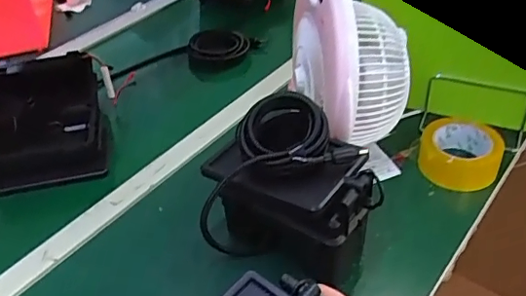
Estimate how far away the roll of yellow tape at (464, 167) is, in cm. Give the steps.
Edges: (418, 153), (504, 153)
Real span ≈ 12.2 cm
Span in pixels = 504 - 418 = 86 px
Focal length ≈ 540 px
Depth = focal length × real span / span in pixels = 540 × 12.2 / 86 = 76.6 cm
